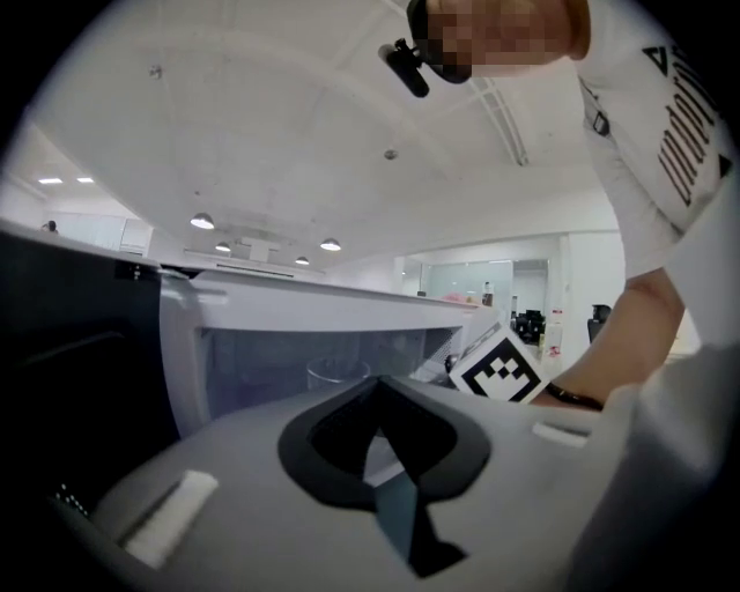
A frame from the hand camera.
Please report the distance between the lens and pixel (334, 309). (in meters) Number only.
0.107
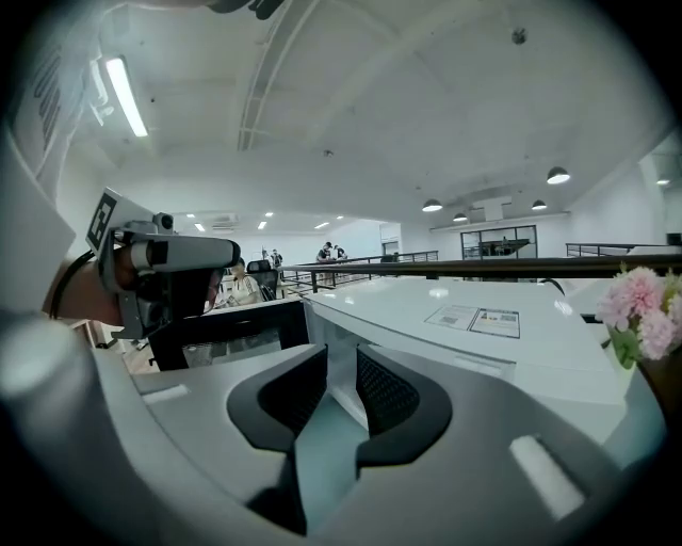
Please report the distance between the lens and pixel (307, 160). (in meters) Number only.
3.202
